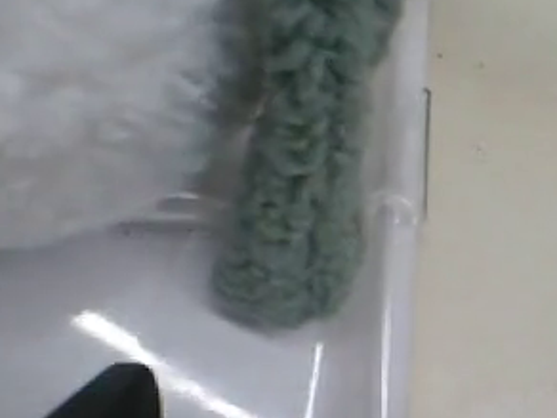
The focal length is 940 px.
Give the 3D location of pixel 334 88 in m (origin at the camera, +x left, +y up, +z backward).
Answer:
(-0.009, 0.020, -0.155)

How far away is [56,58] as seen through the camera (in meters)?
0.142

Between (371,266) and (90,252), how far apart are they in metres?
0.068

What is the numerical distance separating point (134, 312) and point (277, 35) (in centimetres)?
9.8

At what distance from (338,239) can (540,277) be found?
0.075 meters

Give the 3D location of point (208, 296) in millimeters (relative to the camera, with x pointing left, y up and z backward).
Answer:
(17, -21, -227)

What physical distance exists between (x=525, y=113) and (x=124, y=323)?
120 millimetres

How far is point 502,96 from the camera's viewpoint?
0.834 feet

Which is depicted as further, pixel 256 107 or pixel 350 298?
pixel 350 298

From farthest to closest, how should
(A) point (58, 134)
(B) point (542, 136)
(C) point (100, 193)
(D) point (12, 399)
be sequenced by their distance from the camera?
(B) point (542, 136), (D) point (12, 399), (C) point (100, 193), (A) point (58, 134)

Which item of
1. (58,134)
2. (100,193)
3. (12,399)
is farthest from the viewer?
(12,399)

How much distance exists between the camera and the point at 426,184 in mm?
244

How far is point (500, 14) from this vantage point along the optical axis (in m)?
0.261

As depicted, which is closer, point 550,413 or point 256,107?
point 256,107

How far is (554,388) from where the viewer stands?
23.4 cm

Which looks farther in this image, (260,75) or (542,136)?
(542,136)

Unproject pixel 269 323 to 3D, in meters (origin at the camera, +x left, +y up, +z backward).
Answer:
(0.002, -0.027, -0.223)

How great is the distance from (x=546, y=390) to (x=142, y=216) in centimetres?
10.9

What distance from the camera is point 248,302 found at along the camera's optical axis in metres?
0.216

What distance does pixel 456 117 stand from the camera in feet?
0.821

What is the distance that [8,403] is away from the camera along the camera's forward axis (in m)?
0.215

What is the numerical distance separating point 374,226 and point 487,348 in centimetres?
4.2

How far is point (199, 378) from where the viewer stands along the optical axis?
0.728 ft
